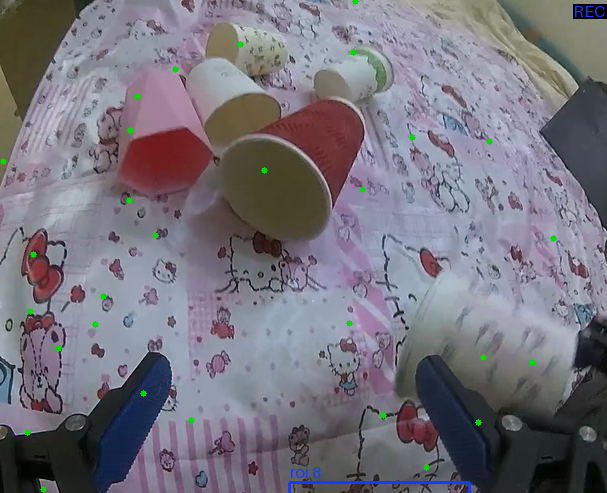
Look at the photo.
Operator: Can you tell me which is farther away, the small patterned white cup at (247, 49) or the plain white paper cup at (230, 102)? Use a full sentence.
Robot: For the small patterned white cup at (247, 49) versus the plain white paper cup at (230, 102), the deeper object is the small patterned white cup.
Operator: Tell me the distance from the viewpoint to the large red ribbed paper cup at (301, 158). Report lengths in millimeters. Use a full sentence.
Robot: The large red ribbed paper cup at (301, 158) appears at a camera distance of 180 mm.
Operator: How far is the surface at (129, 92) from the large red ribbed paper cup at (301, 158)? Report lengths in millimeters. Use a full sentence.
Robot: The segment joining the surface at (129, 92) and the large red ribbed paper cup at (301, 158) has a length of 158 mm.
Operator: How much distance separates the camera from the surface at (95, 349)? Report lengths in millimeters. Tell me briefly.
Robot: The surface at (95, 349) sits 146 mm from the camera.
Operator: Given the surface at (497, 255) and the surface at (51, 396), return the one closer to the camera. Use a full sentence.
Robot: The surface at (497, 255) and the surface at (51, 396) differ in depth, and the closer of them is the surface at (51, 396).
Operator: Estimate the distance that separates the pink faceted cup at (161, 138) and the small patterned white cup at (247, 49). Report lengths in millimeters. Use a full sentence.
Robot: As the crow flies, the pink faceted cup at (161, 138) to the small patterned white cup at (247, 49) is 162 mm.
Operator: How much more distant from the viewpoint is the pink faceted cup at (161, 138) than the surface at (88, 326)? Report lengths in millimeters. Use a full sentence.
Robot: The additional distance from the camera to the pink faceted cup at (161, 138), beyond the surface at (88, 326), is 24 mm.
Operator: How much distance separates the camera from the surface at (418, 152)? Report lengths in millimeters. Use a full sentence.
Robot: The camera sees the surface at (418, 152) at a depth of 358 mm.
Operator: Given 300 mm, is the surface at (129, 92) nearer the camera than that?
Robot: Yes
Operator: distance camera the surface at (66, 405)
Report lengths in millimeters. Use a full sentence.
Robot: Relative to the camera, the surface at (66, 405) sits at a depth of 120 mm.
